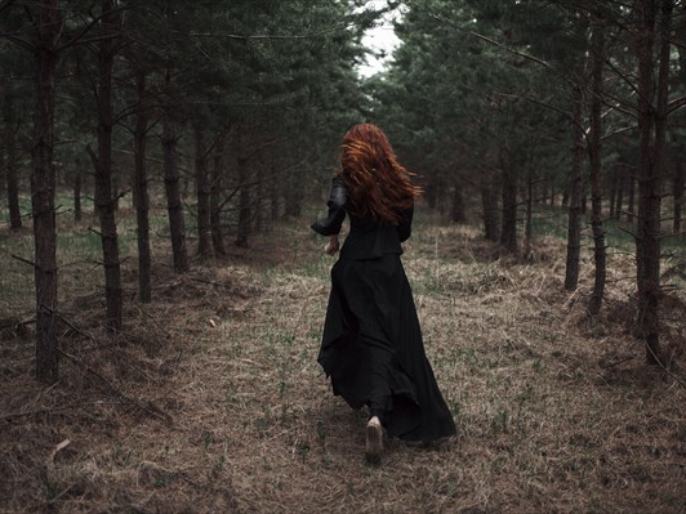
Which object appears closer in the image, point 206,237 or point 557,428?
point 557,428

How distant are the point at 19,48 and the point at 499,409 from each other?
21.4ft

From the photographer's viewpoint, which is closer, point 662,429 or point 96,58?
point 662,429

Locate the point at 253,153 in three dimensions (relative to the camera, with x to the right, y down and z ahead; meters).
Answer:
(-1.82, -2.09, 12.10)

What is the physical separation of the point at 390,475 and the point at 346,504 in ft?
1.47

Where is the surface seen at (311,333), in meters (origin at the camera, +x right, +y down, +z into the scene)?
(-0.40, 0.96, 7.53)

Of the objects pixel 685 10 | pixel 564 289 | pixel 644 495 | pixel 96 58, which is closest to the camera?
pixel 644 495

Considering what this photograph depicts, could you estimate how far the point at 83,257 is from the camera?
13500mm

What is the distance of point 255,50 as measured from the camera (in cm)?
645

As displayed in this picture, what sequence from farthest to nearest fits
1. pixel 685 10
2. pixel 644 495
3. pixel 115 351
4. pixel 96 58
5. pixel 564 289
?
pixel 564 289, pixel 96 58, pixel 115 351, pixel 685 10, pixel 644 495

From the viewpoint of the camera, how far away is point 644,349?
6504mm

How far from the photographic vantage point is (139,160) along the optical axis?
8.54 metres

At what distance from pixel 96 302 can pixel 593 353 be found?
261 inches

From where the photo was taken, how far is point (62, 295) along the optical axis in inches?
391

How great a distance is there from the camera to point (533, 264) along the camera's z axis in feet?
40.6

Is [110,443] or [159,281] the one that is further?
[159,281]

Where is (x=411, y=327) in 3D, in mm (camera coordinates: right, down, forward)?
(538, 553, 4634)

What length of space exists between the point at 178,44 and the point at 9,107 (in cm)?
1040

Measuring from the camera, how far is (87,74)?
6.49m

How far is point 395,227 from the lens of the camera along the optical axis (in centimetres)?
480

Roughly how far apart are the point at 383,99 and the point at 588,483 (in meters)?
22.0

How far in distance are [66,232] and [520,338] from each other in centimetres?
1576

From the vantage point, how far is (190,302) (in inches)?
351
